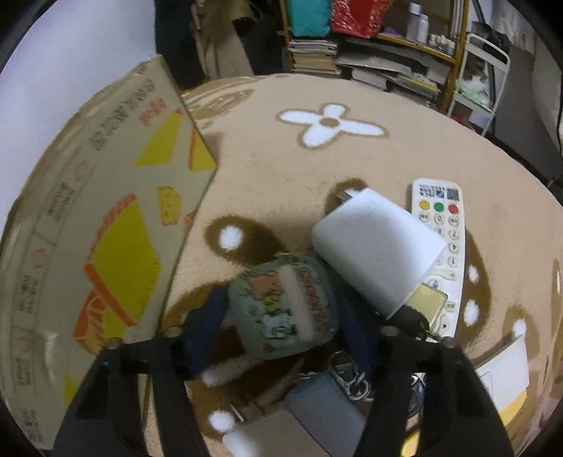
> What's the depth to point (198, 224)?
16 centimeters
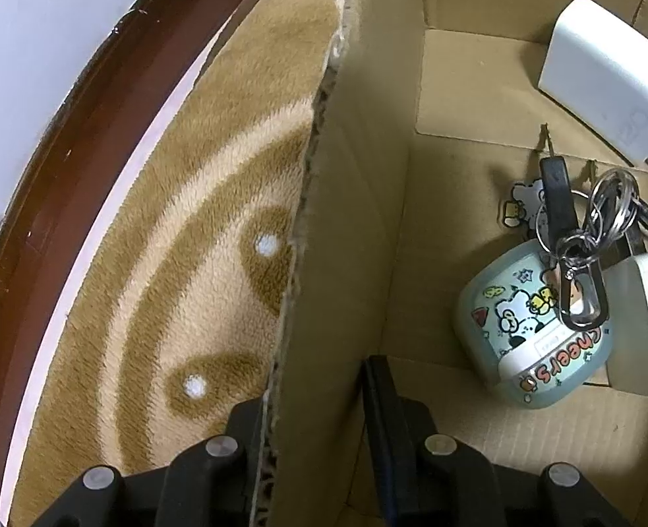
> What's the depth to point (161, 173)?
21 centimeters
